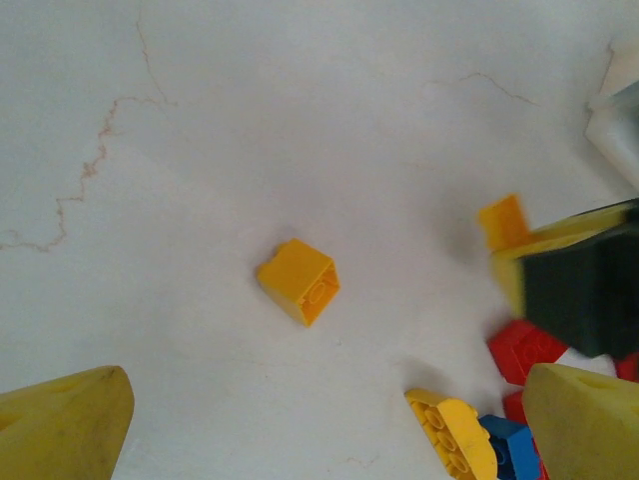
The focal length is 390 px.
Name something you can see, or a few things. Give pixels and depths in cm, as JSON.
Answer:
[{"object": "yellow-orange cube", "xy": [299, 280], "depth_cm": 20.2}]

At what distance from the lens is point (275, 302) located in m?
0.22

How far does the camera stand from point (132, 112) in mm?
208

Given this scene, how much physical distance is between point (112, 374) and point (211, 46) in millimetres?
204

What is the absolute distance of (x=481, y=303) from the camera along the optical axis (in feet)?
0.93

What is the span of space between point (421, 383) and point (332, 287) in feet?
0.30

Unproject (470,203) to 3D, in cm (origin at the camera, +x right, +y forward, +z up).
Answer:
(11.3, 29.3, 2.7)

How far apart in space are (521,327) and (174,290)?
23.4 cm

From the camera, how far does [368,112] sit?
0.882ft

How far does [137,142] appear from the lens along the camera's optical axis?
20.6 centimetres

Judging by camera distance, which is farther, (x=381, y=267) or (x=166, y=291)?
(x=381, y=267)

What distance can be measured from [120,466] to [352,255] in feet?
0.53

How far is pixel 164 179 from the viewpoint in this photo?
20.9 cm

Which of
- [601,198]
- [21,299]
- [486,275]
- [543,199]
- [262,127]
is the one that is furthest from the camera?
[601,198]

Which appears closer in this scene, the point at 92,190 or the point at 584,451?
the point at 584,451

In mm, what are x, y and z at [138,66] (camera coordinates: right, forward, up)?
(-99, 213, 94)

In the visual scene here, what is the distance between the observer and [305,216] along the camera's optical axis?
9.38 inches

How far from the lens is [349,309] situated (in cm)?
24.0
